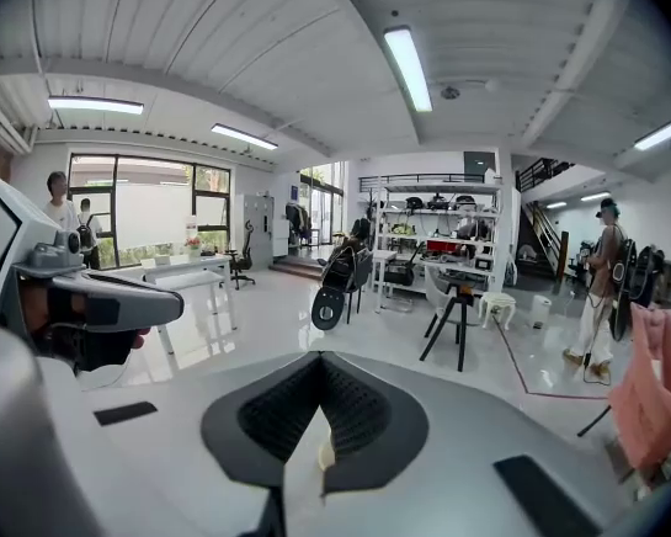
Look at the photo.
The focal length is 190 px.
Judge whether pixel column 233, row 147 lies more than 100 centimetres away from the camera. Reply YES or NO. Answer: YES
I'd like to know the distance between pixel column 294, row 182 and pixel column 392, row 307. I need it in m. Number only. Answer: 5.000
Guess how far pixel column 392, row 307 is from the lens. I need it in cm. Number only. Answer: 263.4
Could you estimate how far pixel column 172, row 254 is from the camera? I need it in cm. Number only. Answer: 317.4
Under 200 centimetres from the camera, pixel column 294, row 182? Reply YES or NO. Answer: NO
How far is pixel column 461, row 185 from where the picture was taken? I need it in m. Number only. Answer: 2.325
